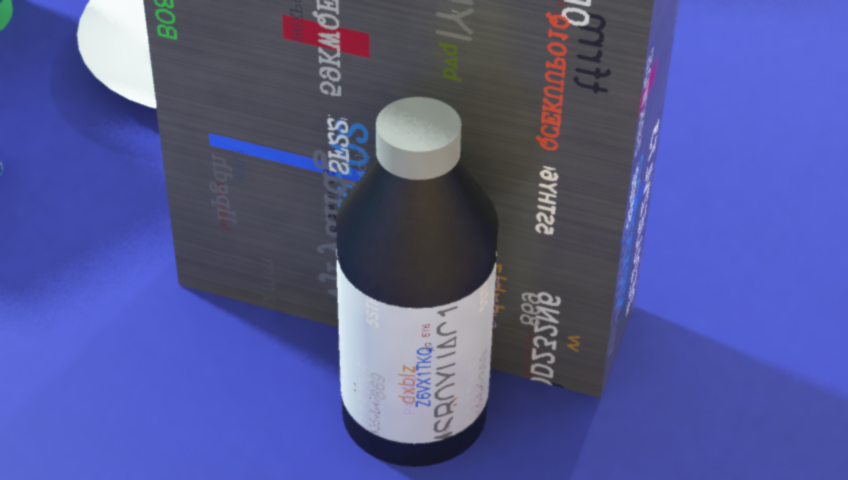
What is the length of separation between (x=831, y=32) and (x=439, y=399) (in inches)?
14.37

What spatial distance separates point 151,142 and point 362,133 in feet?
0.666

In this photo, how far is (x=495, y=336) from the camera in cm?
69.0

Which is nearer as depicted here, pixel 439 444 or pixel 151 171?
pixel 439 444

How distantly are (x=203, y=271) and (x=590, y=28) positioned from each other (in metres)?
0.236

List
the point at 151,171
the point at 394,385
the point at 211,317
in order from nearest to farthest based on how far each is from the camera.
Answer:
the point at 394,385
the point at 211,317
the point at 151,171

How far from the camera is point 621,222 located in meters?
0.624

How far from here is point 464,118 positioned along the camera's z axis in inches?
24.26

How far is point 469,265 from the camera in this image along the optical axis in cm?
59.7

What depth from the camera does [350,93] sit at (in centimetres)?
62.7

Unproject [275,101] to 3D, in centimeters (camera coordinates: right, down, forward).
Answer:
(-5.8, -5.4, 64.3)

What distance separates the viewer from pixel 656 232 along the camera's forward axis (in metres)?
0.768

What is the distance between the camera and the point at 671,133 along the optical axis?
32.28 inches

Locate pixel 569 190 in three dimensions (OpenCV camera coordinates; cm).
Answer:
(5.5, -1.9, 62.2)

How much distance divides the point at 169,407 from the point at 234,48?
157 mm

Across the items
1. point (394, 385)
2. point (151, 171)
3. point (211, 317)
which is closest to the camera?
point (394, 385)

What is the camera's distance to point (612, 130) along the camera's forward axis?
0.596 m

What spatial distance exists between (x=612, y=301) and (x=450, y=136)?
0.384ft

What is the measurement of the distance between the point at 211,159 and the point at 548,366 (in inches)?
6.46

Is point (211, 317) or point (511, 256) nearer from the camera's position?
point (511, 256)

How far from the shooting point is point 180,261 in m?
0.727

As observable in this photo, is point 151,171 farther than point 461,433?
Yes

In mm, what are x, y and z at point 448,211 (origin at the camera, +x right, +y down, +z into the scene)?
(9, -10, 590)
